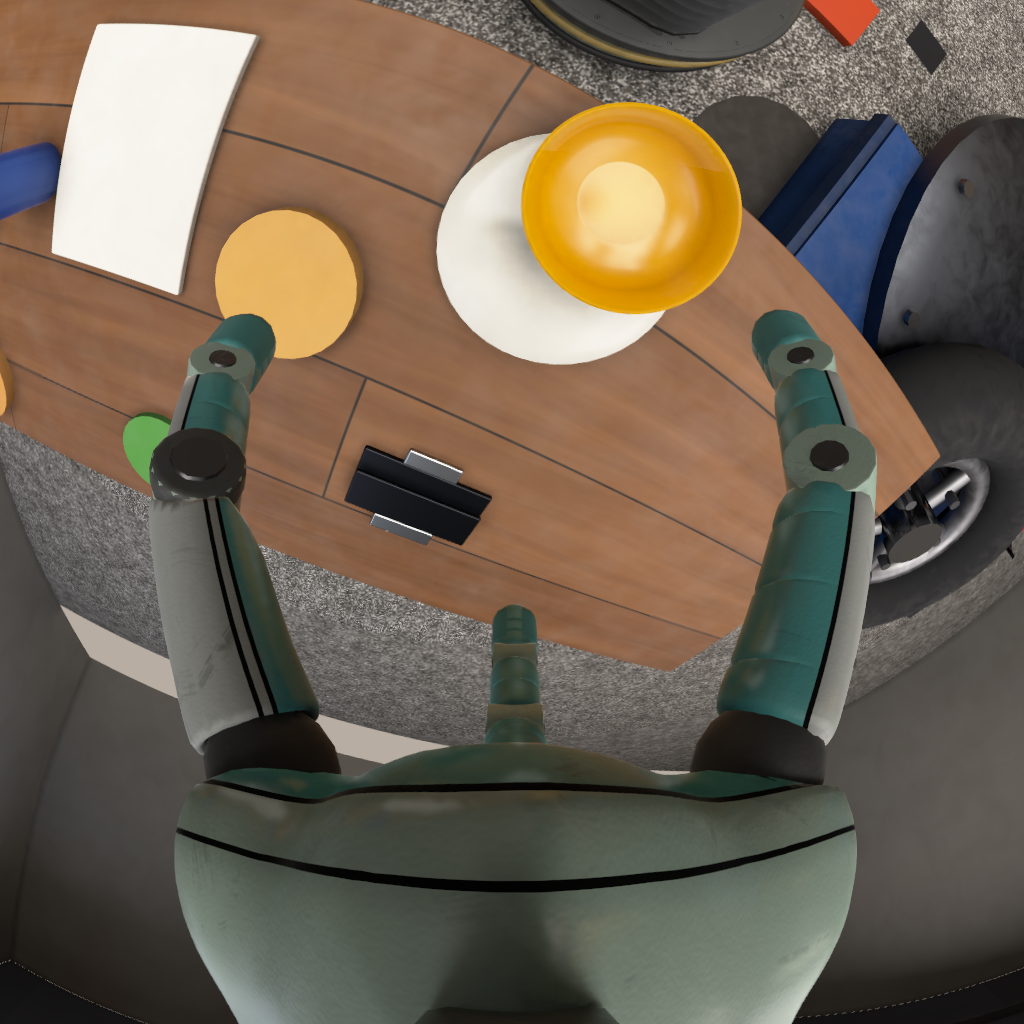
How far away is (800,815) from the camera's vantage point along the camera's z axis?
0.033 meters

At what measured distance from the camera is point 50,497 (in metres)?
1.463

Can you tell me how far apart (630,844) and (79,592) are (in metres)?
3.502

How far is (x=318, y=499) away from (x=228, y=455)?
369 millimetres

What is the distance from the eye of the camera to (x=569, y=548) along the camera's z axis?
0.459 m

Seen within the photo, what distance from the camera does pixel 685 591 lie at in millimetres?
514

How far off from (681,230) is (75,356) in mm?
523

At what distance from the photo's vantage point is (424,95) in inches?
7.47

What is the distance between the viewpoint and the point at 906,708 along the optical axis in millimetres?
2687

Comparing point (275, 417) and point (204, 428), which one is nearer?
point (204, 428)

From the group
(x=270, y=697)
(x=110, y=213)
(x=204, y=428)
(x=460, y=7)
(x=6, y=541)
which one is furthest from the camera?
(x=6, y=541)

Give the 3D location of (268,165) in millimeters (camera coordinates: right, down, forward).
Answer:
(-158, -225, 210)

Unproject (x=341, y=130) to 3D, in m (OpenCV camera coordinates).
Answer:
(-0.105, -0.234, 0.201)

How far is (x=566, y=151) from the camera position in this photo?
0.196 meters

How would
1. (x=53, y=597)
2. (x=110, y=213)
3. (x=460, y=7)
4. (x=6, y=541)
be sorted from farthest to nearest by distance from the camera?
(x=53, y=597) → (x=6, y=541) → (x=460, y=7) → (x=110, y=213)

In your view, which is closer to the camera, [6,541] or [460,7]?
[460,7]

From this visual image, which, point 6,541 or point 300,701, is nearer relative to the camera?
point 300,701

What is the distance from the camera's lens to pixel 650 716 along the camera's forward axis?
2.882m

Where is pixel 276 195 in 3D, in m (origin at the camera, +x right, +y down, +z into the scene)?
(-0.155, -0.208, 0.225)

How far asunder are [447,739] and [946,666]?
13.813 feet

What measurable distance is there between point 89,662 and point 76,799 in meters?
1.273

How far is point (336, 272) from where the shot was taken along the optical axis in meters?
0.255

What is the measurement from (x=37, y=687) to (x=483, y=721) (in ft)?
11.219
